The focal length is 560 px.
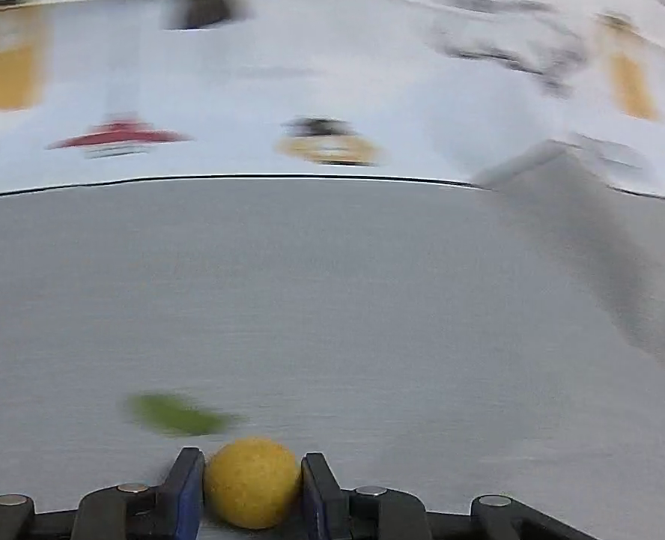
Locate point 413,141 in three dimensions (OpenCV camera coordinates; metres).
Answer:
(0.060, -0.093, 0.398)

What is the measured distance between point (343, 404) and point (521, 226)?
0.183 meters

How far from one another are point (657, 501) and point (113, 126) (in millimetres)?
382

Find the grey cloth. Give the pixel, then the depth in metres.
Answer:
(335, 312), 0.234 metres

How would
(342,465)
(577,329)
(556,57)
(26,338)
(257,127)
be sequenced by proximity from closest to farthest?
(342,465)
(26,338)
(577,329)
(257,127)
(556,57)

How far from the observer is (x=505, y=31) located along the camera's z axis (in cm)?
51.5

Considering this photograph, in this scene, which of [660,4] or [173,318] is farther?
[660,4]

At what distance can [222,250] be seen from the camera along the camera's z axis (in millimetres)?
261

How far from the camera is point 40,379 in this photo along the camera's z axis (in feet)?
0.589

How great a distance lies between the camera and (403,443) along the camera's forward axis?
0.181 m

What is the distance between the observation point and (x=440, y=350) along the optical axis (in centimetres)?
22.3

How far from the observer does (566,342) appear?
0.240m

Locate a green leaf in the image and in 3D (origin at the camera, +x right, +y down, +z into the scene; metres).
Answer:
[177, 417], at (-0.051, 0.049, 0.176)

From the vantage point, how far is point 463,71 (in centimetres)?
46.9

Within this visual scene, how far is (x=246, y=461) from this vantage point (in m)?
0.131

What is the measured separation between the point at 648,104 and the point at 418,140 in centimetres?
33.6

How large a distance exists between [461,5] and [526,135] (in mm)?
210

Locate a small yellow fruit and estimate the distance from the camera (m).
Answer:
(252,482), 0.129 m

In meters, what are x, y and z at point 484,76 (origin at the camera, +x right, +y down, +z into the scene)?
(0.135, -0.170, 0.459)

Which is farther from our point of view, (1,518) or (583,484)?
(583,484)
